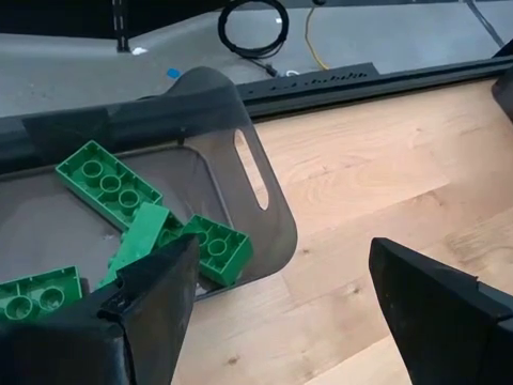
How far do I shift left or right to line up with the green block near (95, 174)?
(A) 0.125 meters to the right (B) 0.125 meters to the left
B
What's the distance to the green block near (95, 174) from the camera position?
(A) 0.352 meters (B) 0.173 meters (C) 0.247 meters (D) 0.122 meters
C
